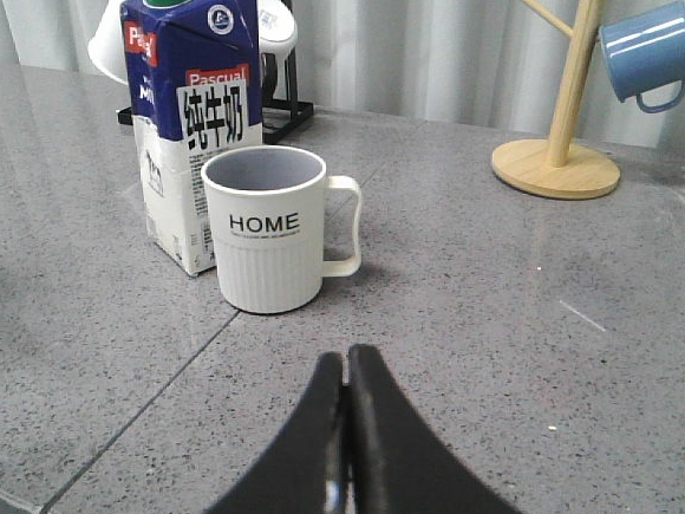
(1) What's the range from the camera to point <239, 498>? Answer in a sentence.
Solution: Its depth is about 6.9cm.
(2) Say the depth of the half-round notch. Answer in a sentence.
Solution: The camera can't see the half-round notch from here.
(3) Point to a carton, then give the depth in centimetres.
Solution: <189, 130>, 38.4cm
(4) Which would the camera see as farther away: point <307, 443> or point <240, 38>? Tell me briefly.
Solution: Point <240, 38>.
